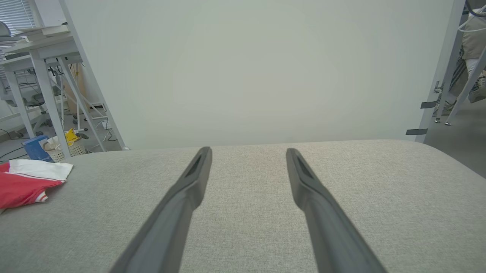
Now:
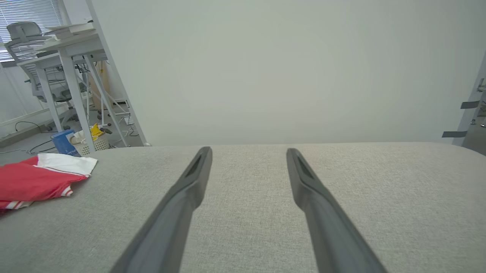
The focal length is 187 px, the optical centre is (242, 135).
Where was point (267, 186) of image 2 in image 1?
[242, 183]
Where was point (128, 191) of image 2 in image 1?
[105, 194]
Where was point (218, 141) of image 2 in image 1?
[199, 143]
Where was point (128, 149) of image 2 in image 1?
[105, 154]
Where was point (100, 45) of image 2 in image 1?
[75, 48]
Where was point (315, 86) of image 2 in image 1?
[290, 89]
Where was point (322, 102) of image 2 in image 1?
[297, 105]
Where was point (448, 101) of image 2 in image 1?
[408, 101]
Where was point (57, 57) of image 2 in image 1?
[29, 59]
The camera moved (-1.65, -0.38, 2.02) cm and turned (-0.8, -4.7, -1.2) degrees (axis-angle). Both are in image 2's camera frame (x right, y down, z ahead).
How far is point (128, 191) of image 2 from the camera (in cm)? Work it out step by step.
Match in image 1: (105, 194)
Lens distortion: small
Corrected for the turn = (105, 194) rotated by (0.8, 4.7, 1.2) degrees = (127, 186)
Parallax in y = 186 - 191 = -5 px, too small to triangulate
Depth: about 36.0 cm
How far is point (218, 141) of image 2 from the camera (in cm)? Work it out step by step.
Match in image 1: (199, 143)
Lens distortion: small
Corrected for the turn = (199, 143) rotated by (0.8, 4.7, 1.2) degrees = (215, 140)
Parallax in x = 215 - 218 = -3 px, too small to triangulate
Depth: about 77.9 cm
